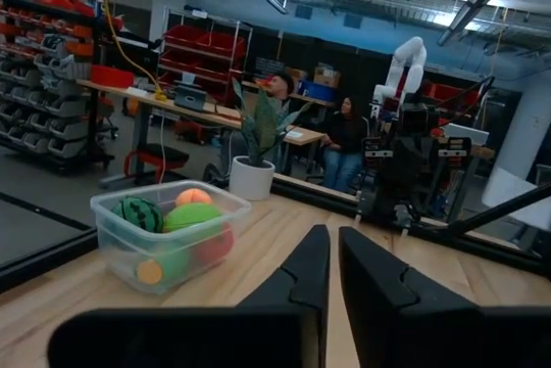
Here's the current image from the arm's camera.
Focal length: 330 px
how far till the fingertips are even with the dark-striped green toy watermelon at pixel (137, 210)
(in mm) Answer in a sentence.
The dark-striped green toy watermelon at pixel (137, 210) lies ahead of the gripper tips, along the gripper axis, by 239 mm.
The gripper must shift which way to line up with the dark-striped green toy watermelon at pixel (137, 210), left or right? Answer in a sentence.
Measured against the claw, the dark-striped green toy watermelon at pixel (137, 210) lies left.
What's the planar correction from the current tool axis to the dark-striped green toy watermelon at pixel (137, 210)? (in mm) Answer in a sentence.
The in-plane displacement from the gripper axis to the dark-striped green toy watermelon at pixel (137, 210) amounts to 197 mm left and 93 mm down.
